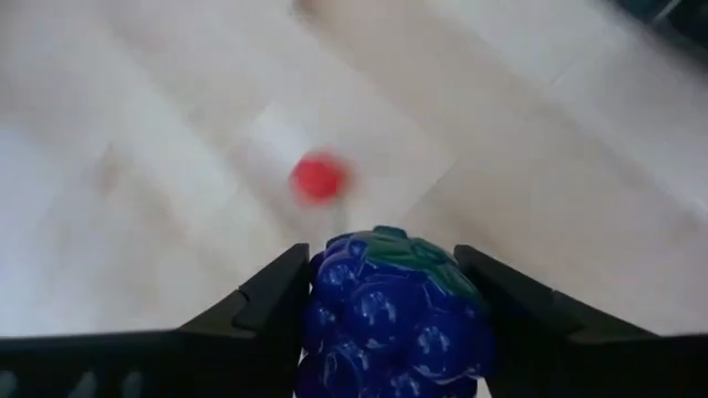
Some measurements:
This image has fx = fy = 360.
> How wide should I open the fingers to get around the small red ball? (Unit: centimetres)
2.6 centimeters
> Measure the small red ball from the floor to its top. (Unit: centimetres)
2.1 centimeters
